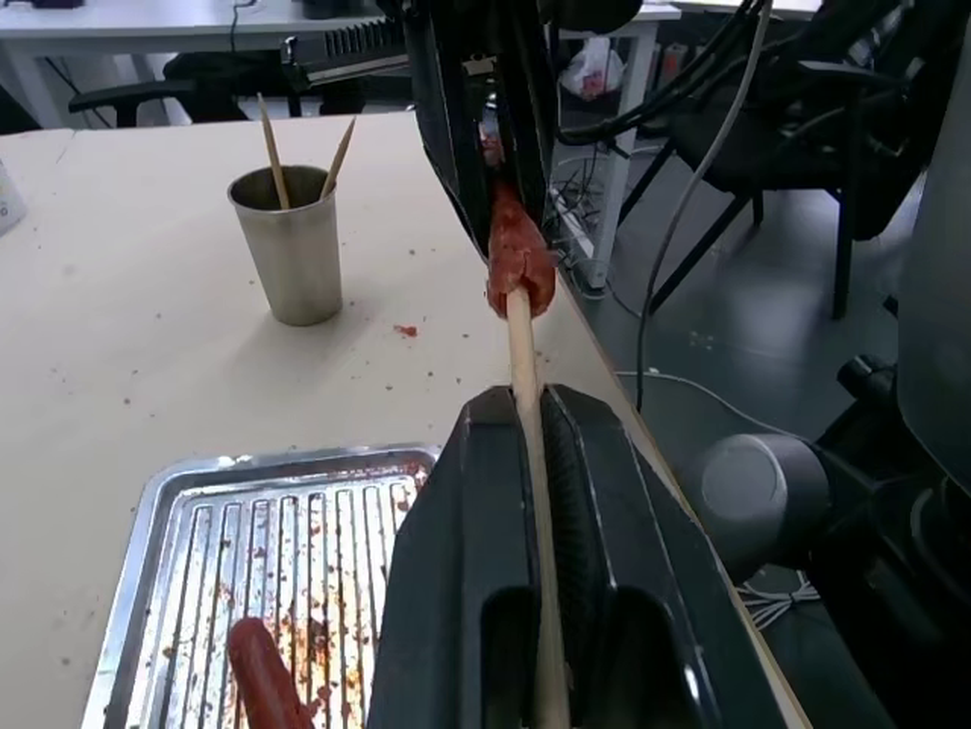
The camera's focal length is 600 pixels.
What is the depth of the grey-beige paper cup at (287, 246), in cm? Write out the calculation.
True span ≈ 5.4 cm
Edges: (253, 259), (336, 229)
Apparent span = √((336 − 253)² + (259 − 229)²) = 88 px
Distance = focal length × true span / apparent span = 600 × 5.4 / 88 = 36.8 cm
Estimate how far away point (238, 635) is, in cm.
22.5
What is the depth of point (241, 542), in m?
0.264
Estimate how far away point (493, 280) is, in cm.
12.7
